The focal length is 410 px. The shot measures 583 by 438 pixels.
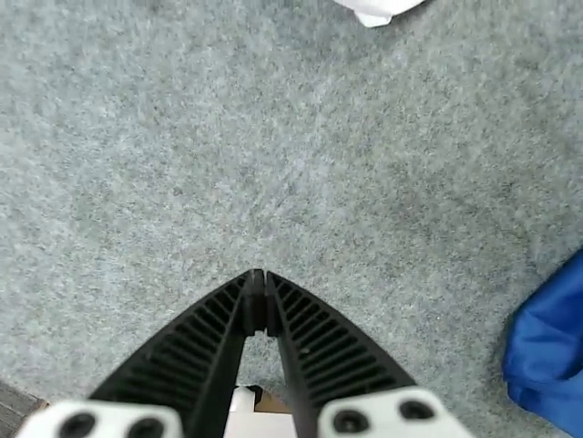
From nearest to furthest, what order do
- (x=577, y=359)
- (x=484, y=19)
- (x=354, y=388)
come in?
(x=354, y=388) → (x=484, y=19) → (x=577, y=359)

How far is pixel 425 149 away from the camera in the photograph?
0.644 ft

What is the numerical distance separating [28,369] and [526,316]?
275 mm

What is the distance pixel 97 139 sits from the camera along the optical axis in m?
0.19

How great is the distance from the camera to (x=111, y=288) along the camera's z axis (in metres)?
0.22

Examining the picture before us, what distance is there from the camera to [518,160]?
0.20 meters

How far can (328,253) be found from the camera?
0.21 m

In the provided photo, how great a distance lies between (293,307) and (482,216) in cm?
13.8

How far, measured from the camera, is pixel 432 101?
0.19m

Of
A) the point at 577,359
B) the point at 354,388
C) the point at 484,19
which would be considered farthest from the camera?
the point at 577,359

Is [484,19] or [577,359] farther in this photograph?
[577,359]

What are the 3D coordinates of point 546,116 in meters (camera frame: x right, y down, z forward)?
(0.122, -0.045, 0.191)

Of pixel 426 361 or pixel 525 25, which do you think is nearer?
pixel 525 25

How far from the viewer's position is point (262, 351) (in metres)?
0.23

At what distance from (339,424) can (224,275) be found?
150 millimetres

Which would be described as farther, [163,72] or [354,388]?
[163,72]

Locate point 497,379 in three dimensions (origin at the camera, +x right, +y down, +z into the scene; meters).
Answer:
(0.125, 0.095, 0.240)

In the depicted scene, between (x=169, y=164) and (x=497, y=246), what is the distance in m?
0.17

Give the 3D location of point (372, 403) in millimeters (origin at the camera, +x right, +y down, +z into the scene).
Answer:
(16, 34, 75)

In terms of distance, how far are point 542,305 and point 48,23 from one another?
27.0 cm

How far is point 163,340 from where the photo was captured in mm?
97

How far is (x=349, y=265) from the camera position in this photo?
21.5cm

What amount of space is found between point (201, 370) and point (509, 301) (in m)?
0.19
